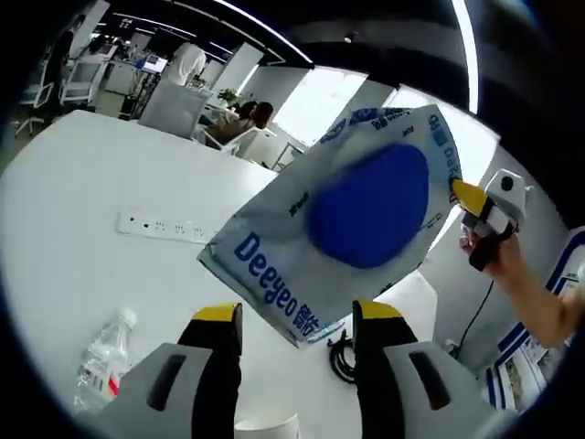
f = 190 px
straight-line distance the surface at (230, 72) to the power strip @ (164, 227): 576.7 cm.
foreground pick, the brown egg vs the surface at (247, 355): Not in this picture.
